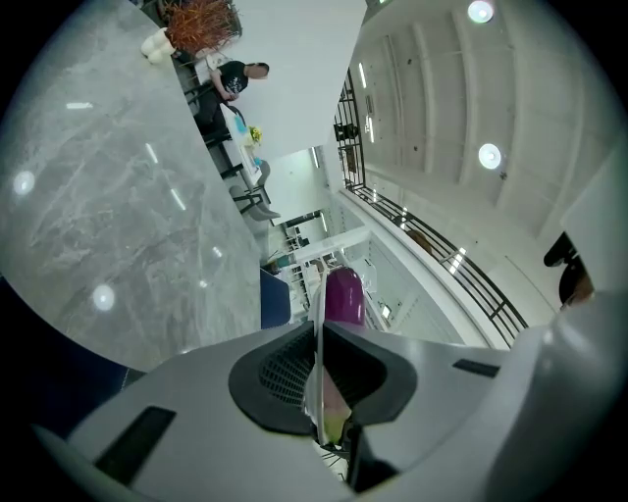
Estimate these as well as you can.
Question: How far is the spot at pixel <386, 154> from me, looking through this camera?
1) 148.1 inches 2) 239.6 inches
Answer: 2

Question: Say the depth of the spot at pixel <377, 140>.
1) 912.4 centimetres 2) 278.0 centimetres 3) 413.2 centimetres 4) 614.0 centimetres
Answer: 4

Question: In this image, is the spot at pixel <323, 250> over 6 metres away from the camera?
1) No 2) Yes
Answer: 1

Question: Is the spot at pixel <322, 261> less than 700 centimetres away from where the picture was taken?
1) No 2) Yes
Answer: 2

